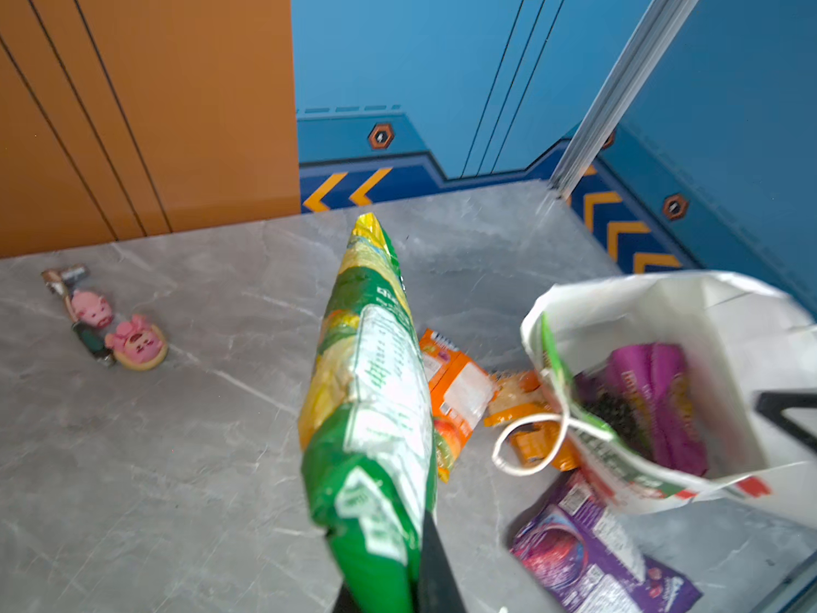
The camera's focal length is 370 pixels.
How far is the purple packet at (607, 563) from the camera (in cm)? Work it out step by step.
Actual size ~ 10.2 cm
Edges: (564, 607), (631, 540)
Size in the image = sqrt((631 - 564)**2 + (607 - 540)**2) = 95 px
Distance = focal length * actual size / size in the image = 370 * 10.2 / 95 = 39.7 cm
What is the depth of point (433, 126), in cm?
62.1
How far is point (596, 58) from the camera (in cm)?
64.2
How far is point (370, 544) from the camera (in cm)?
6.4
